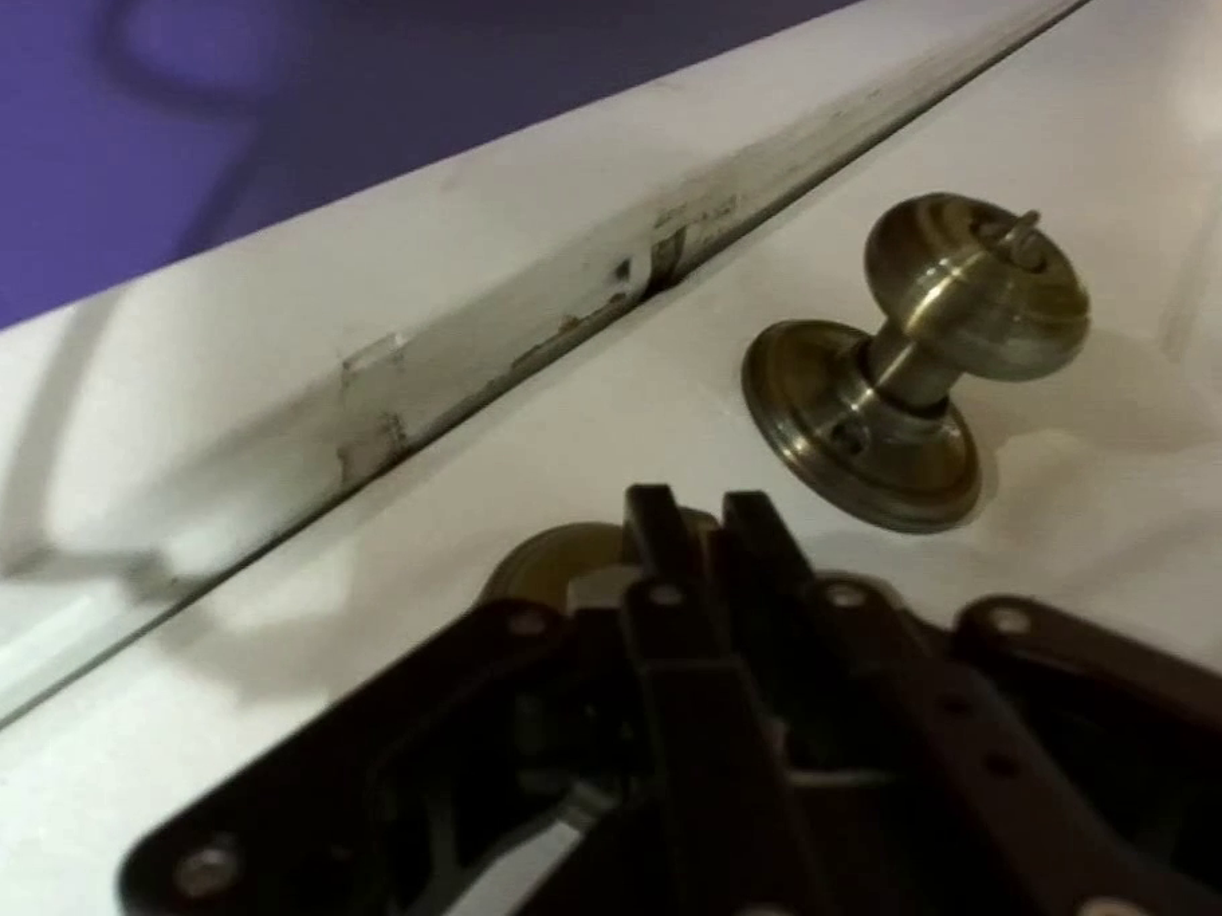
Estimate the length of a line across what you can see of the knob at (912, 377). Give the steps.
Real size ≈ 7.7 cm
Endpoints: (805, 482), (1052, 241)
Size in the image = √((1052 − 805)² + (482 − 241)²) = 345 px
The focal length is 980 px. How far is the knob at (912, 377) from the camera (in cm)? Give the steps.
Distance from the camera = focal length × real size ÷ size in the image = 980 × 7.7 ÷ 345 = 21.9 cm
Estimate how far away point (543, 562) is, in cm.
18.2
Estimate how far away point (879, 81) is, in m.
0.372
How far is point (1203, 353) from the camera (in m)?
0.371
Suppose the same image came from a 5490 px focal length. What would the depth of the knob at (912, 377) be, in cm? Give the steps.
Distance from the camera = focal length × real size ÷ size in the image = 5490 × 7.7 ÷ 345 = 122.5 cm
